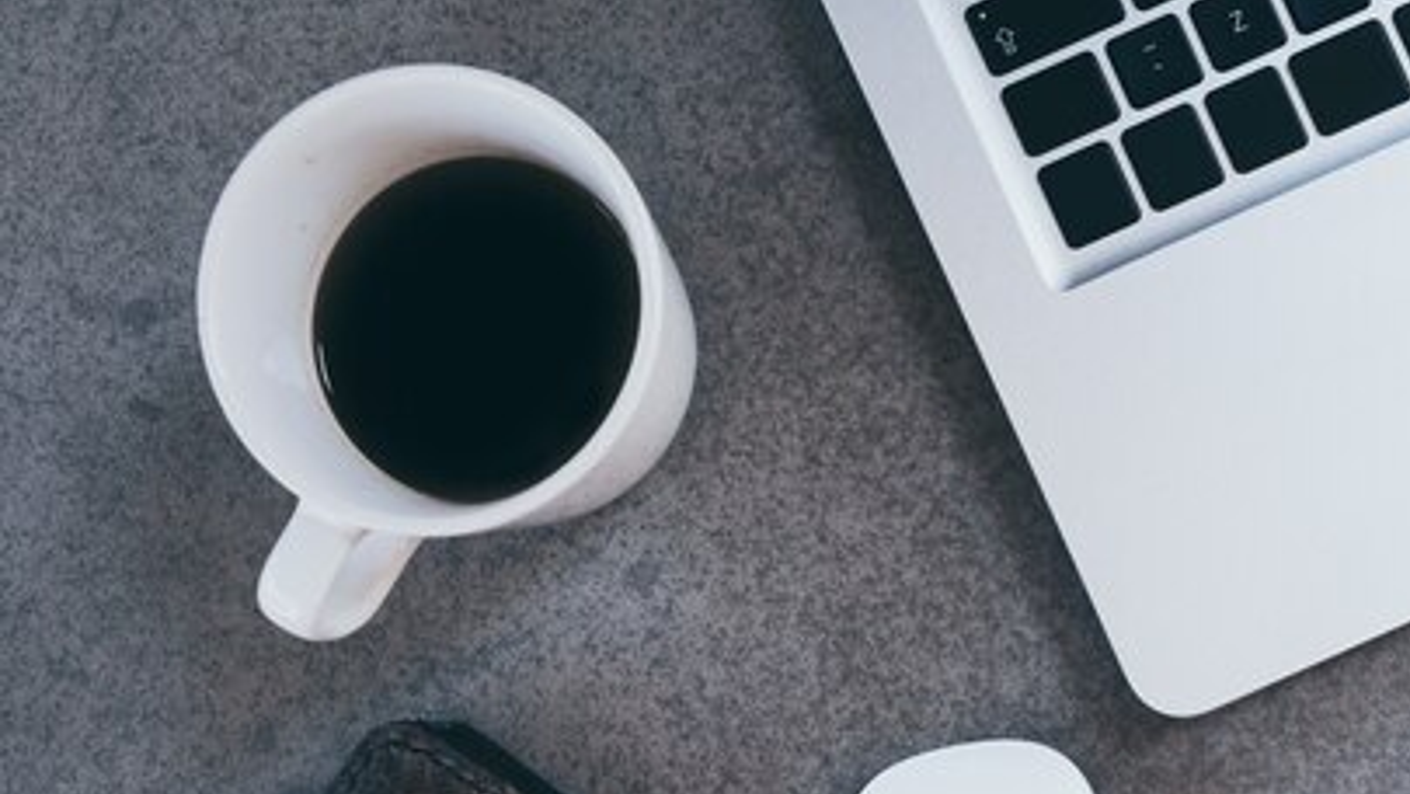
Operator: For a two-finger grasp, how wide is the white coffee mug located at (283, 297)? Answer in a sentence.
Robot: Width-wise, the white coffee mug located at (283, 297) comes in at 9.5 centimetres.
